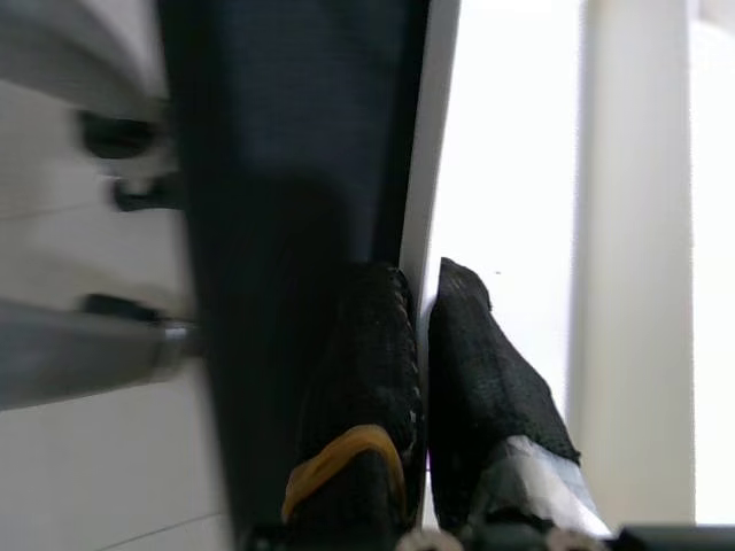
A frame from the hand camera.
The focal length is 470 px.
[INFO] camera range to the spot at (x=582, y=78) (centimeters): 16.7
[INFO] the spot at (x=503, y=417)–the spot at (x=604, y=251) distance (centimeters): 12.0
[INFO] far object the spot at (x=581, y=396) vs the spot at (x=503, y=417): spot at (x=581, y=396)
[INFO] Distance (the spot at (x=582, y=78), the spot at (x=595, y=270)) (centimeters): 7.1
[INFO] estimated 3D distance, the spot at (x=350, y=51) to the spot at (x=581, y=396) (centimeters): 13.0
[INFO] distance from camera to the spot at (x=595, y=270) (centimeters): 15.6
